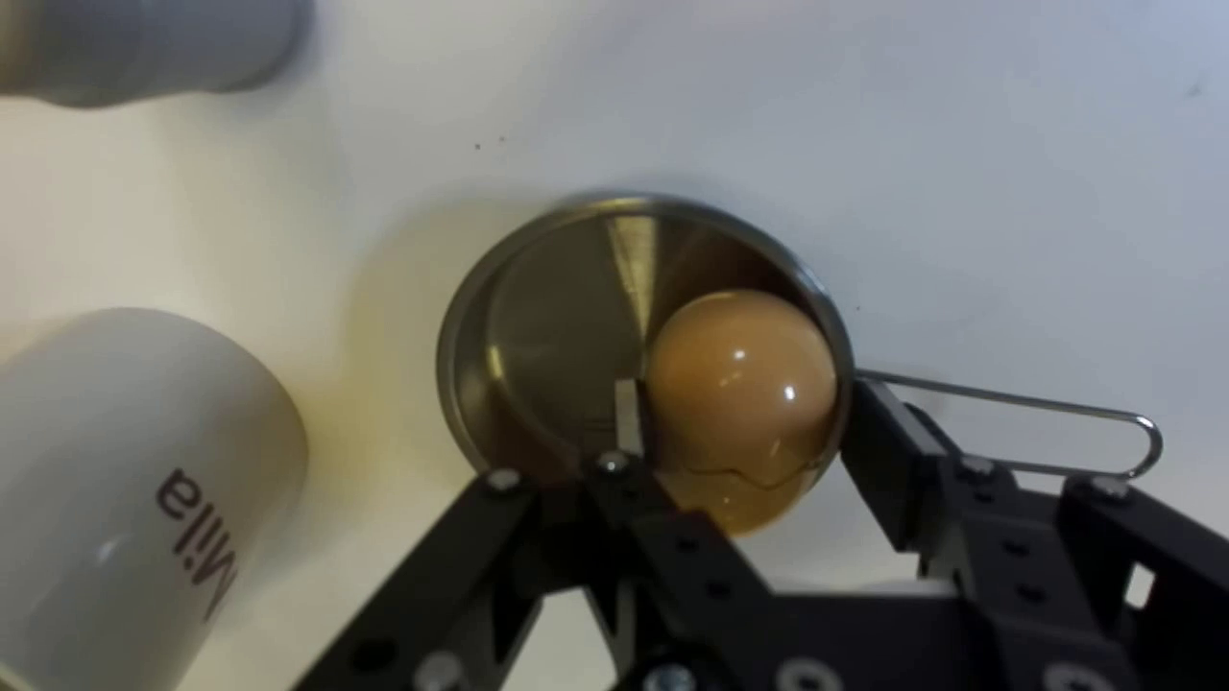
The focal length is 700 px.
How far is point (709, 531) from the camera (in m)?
0.100
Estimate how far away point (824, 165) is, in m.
0.165
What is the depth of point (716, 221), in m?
0.160
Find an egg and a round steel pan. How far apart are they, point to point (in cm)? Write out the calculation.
Egg: pixel (743, 361), depth ~ 15.3 cm
Round steel pan: pixel (563, 335), depth ~ 18.3 cm
Gap in the image plane ~ 4.2 cm
Depth gap = 18.3 - 15.3 = 3.0 cm
Straight-line distance = sqrt(gap in the image plane**2 + depth gap**2) = sqrt(4.2**2 + 3.0**2) = 5.2 cm
